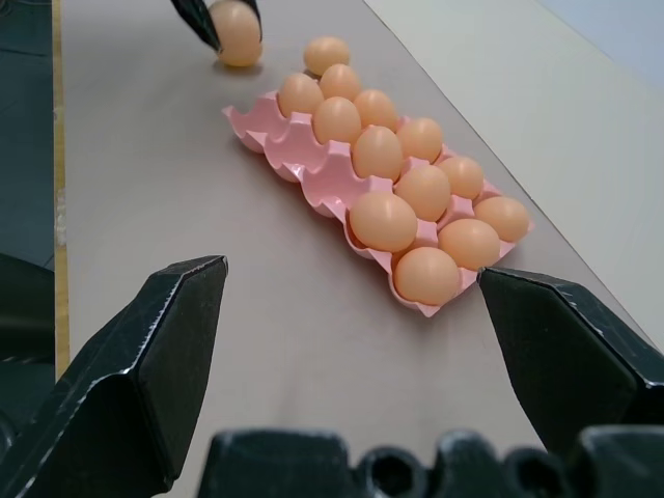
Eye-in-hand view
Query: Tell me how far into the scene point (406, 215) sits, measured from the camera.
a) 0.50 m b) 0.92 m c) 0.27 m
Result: c
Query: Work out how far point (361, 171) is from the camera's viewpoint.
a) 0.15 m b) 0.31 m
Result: b
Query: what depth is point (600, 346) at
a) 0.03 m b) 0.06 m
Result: b
